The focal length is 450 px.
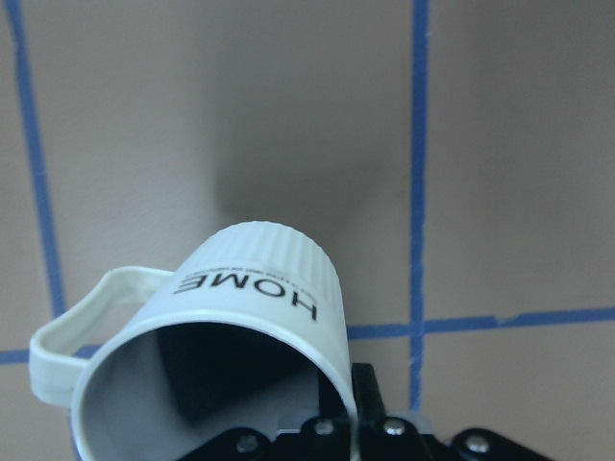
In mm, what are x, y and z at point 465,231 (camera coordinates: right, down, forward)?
(102, 0, 294)

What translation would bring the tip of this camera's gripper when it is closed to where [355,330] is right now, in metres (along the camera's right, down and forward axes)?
(0.018, 0.010, 0.146)

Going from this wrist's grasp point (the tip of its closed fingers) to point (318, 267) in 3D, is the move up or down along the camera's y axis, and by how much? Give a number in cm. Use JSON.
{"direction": "up", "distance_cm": 4.3}

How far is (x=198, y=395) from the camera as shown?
19.0cm

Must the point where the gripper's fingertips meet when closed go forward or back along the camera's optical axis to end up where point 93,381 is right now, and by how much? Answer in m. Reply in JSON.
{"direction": "back", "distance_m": 0.031}

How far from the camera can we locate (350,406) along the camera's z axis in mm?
123

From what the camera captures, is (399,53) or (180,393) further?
(399,53)

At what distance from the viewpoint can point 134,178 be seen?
0.928 ft

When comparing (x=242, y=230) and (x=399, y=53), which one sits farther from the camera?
(x=399, y=53)

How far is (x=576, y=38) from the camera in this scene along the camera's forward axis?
0.271m

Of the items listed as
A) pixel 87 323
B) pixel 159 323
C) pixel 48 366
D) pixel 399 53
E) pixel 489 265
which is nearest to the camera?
pixel 159 323

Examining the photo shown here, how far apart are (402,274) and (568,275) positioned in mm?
113

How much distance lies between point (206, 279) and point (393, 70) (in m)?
0.195

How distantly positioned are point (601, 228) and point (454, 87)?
13.7 centimetres

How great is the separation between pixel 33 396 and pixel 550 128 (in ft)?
1.286

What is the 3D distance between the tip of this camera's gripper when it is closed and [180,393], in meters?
0.070

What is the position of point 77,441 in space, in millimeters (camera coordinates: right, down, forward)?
(-67, 60, 127)

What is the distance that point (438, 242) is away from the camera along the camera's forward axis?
11.60 inches

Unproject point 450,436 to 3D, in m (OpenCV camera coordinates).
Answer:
(0.102, 0.149, 0.324)

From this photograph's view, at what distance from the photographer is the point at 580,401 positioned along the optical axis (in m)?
0.321

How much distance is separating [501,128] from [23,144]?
29.9 centimetres

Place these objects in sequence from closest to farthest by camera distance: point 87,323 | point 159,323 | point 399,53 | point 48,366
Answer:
point 159,323 → point 48,366 → point 87,323 → point 399,53

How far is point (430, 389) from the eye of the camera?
0.316 meters

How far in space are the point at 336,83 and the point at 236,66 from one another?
6.1 cm

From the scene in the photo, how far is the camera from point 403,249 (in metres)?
0.295

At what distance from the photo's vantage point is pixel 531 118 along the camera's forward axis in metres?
0.280

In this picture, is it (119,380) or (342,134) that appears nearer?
(119,380)
